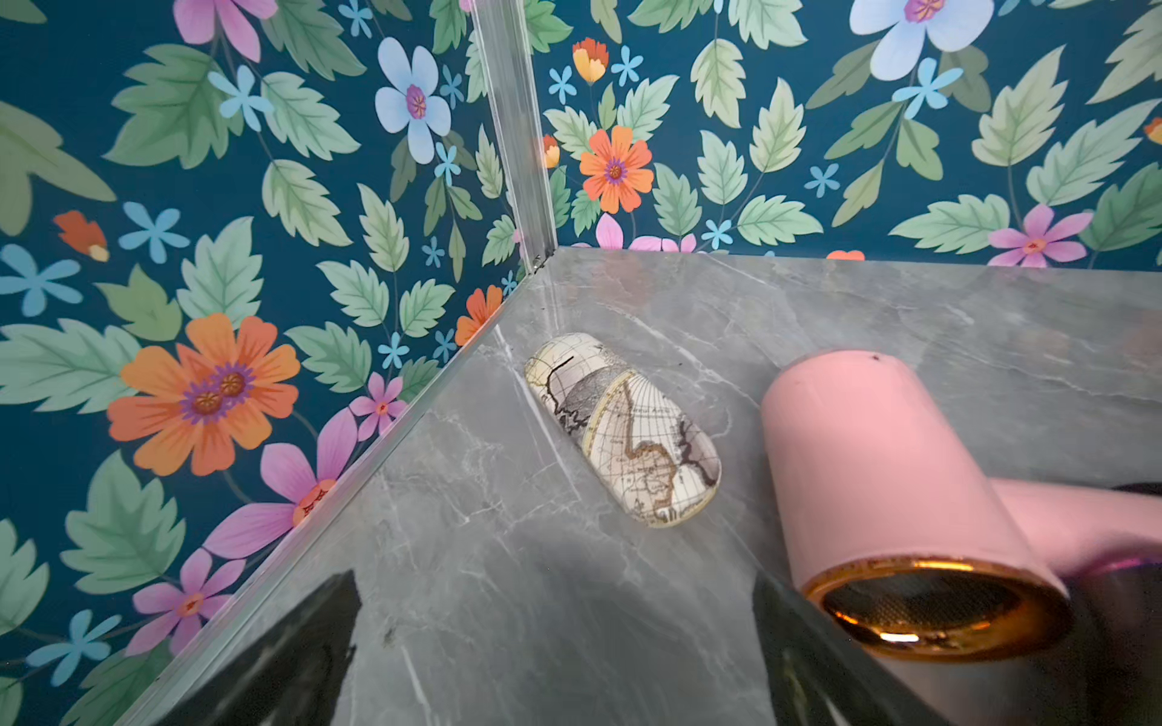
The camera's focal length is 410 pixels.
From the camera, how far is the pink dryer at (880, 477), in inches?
6.0 inches
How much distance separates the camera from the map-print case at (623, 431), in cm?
23.4 centimeters
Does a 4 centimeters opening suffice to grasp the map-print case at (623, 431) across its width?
nope
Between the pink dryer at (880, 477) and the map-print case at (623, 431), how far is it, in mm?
118 millimeters
